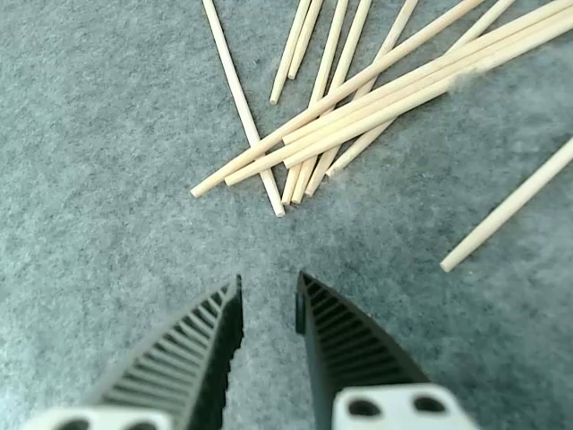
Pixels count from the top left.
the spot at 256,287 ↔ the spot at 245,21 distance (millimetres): 127
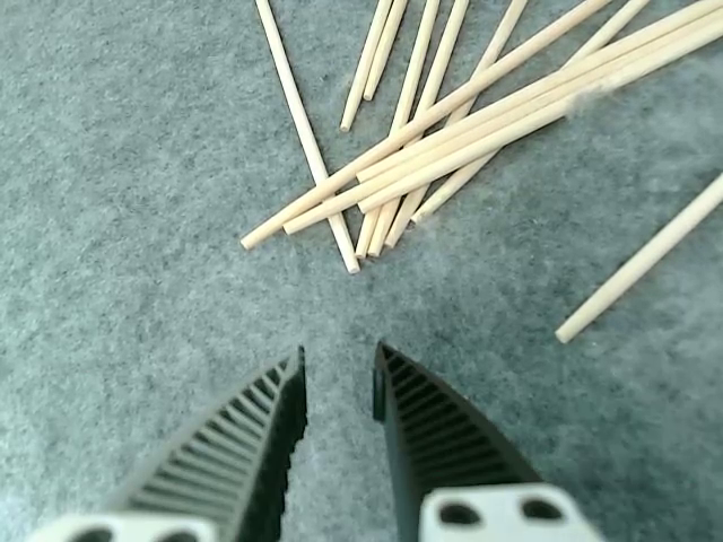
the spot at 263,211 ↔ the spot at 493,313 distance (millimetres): 83
